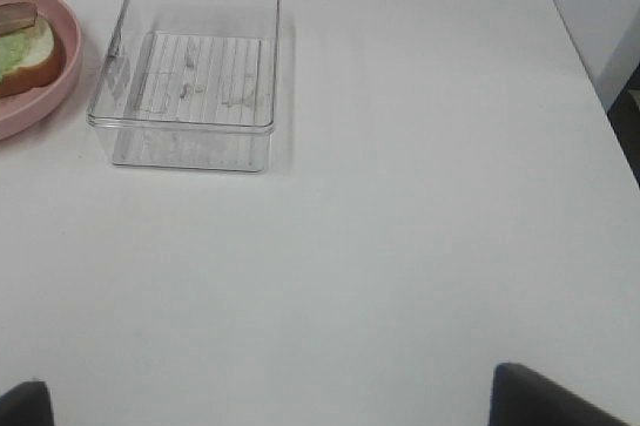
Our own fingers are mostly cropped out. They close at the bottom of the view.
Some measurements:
**Question:** Relative to the gripper's current aim, how far over and up or down is the bread slice (centimeters)? Just the number. Count right and up as positive.
**Answer:** (-17.6, 4.6)

**Question:** What is the projected distance from the fingertips to the bread slice along the approach direction (centimeters)? Just the number.
**Answer:** 41.0

